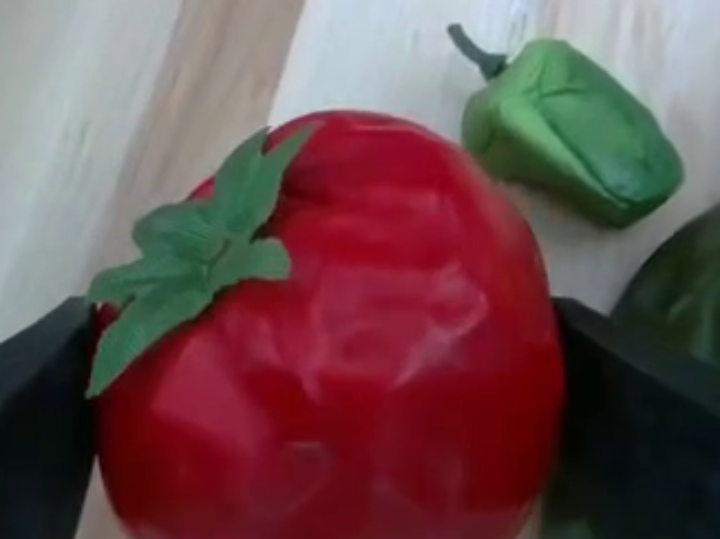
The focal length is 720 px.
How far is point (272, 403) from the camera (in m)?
0.079
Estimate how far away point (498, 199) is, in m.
0.095
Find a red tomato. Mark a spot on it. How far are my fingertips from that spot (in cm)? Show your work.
Where the fingertips would meet: pixel (323, 338), depth ≈ 11.0 cm
Red tomato: pixel (330, 358), depth ≈ 7.8 cm
Ahead = object depth - fingertip depth = 7.8 - 11.0 = -3.2 cm
Right of the fingertips ≈ -0.2 cm
Down from the fingertips ≈ -0.3 cm
Total distance = √(ahead² + right² + down²) = √((-3.2)² + (-0.2)² + (-0.3)²) = 3.2 cm
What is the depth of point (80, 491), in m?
0.092
